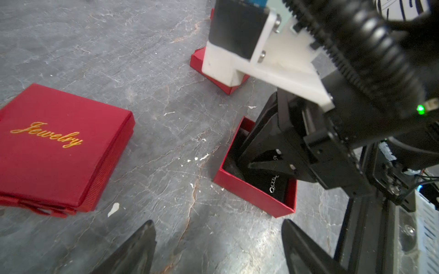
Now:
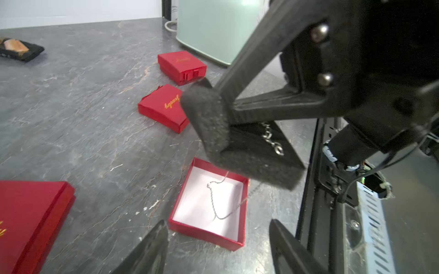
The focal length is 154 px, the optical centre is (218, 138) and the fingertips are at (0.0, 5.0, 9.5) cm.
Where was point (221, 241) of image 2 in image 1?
[270, 204]
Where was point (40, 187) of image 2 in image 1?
[111, 110]
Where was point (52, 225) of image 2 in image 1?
[118, 149]
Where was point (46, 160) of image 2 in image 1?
[105, 91]
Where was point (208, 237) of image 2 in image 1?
[257, 199]
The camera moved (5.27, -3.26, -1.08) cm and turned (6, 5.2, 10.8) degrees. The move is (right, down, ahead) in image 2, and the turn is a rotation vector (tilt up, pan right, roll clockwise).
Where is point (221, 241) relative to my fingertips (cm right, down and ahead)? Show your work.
In image 1: (270, 204)
Lens distortion: small
Corrected for the turn = (270, 204) rotated by (-6, -5.2, -10.8) degrees = (270, 212)
Shift in x = 270 - 221 = 49 px
Pixels from centre = 270 - 218 = 52 px
Depth = (focal length × move right - pixels from centre × move ahead) / shift = (154 × 5.27 - 52 × (-1.08)) / 49 = (811.58 - (-56.16)) / 49 = 867.74 / 49 = 17.7 cm
Right of the camera ≈ 0.4 cm
Down from the camera ≈ 11.1 cm
From the fingertips = (right, down, depth) - fingertips = (0.4, 11.1, 17.7) - (0.0, 5.0, 9.5) = (0.4, 6.1, 8.2) cm
Would closing now pinch that exact spot? no
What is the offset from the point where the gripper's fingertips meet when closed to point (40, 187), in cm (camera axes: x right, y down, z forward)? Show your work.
In image 1: (111, 110)
Lens distortion: small
Corrected for the turn = (111, 110) rotated by (-6, -5.2, -10.8) degrees = (88, 148)
Shift in x = 88 - 40 = 48 px
Pixels from centre = 88 - 218 = -130 px
Depth = (focal length × move right - pixels from centre × move ahead) / shift = (154 × 5.27 - (-130) × (-1.08)) / 48 = (811.58 - 140.4) / 48 = 671.18 / 48 = 14.0 cm
Right of the camera ≈ -16.2 cm
Down from the camera ≈ 4.2 cm
From the fingertips = (right, down, depth) - fingertips = (-16.2, 4.2, 14.0) - (0.0, 5.0, 9.5) = (-16.2, -0.8, 4.5) cm
Would closing now pinch that exact spot? no
